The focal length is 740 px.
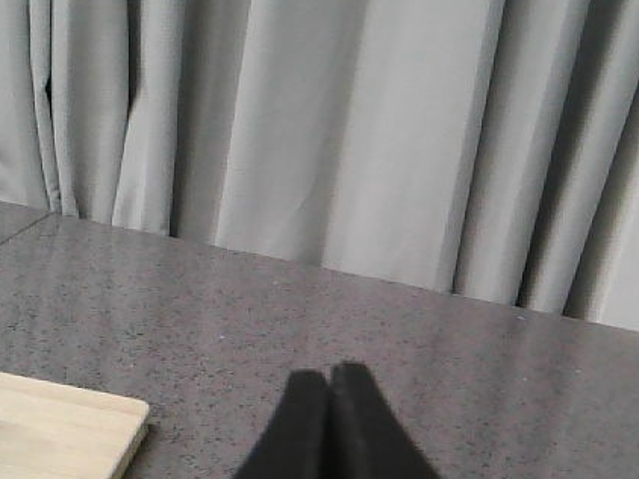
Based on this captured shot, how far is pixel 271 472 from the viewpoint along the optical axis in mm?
84

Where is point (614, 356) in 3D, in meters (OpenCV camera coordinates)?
(0.265, 0.105, 0.666)

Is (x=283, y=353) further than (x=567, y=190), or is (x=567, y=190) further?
(x=567, y=190)

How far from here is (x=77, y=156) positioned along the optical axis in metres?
0.747

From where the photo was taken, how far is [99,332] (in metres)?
0.552

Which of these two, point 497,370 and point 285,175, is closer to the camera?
point 497,370

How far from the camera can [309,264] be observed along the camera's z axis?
2.520 feet

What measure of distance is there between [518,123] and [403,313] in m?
0.207

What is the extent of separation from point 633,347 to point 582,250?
0.338ft

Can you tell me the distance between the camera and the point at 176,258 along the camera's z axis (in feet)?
2.328

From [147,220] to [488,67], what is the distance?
36.6 centimetres

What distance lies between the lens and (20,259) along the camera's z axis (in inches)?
25.48

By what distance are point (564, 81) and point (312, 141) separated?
242 mm

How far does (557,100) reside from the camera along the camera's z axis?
67.8cm

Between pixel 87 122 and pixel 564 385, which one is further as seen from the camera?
pixel 87 122

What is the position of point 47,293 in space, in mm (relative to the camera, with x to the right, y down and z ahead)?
(-216, 42, 598)

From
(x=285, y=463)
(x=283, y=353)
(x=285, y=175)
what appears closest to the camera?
(x=285, y=463)

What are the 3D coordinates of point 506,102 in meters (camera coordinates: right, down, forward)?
(0.175, -0.128, 0.688)

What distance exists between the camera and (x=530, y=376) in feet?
1.979

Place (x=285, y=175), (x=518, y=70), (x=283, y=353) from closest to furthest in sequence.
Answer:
(x=283, y=353)
(x=518, y=70)
(x=285, y=175)

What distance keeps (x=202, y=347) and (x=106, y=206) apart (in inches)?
10.77

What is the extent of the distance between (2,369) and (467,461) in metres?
0.303

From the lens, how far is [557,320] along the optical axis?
726 millimetres
